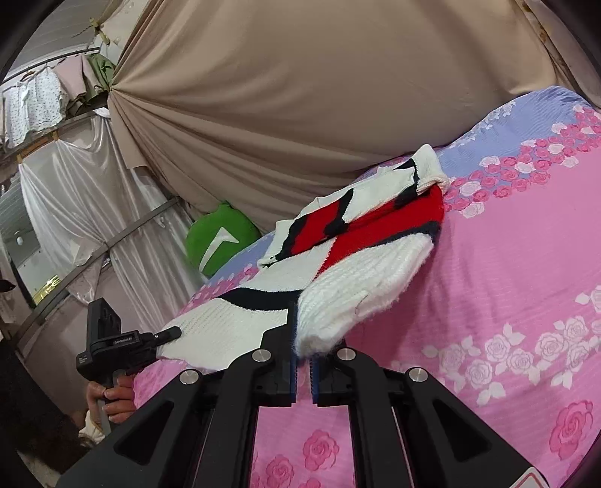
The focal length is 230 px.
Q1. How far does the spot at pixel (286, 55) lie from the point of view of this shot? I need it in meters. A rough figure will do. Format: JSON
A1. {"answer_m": 0.42}

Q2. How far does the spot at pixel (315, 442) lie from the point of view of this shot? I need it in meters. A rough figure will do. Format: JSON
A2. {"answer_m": 0.15}

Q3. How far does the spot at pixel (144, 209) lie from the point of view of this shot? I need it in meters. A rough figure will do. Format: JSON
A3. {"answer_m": 0.88}

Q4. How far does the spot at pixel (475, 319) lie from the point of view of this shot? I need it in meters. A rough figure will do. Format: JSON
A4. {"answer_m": 0.15}

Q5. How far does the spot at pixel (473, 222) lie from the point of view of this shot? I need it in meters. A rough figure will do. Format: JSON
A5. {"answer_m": 0.23}

